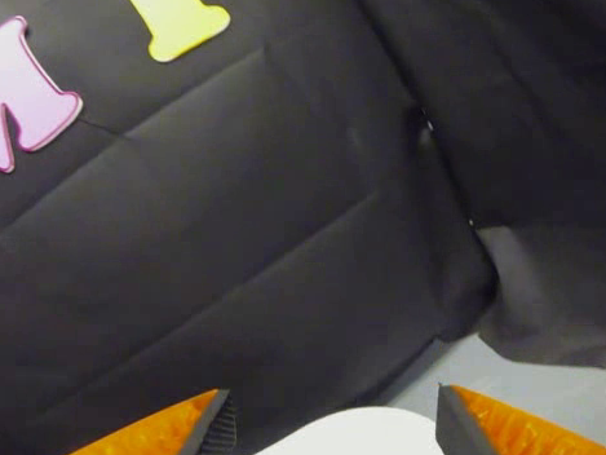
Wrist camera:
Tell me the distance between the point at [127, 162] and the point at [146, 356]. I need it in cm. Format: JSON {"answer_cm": 41.6}
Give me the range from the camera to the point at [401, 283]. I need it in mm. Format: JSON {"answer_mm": 862}
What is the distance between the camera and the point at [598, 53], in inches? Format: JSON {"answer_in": 17.8}
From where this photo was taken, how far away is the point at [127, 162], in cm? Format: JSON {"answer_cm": 68.7}
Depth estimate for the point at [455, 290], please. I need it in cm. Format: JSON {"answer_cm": 93.4}
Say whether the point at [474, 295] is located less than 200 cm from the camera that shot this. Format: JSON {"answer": true}
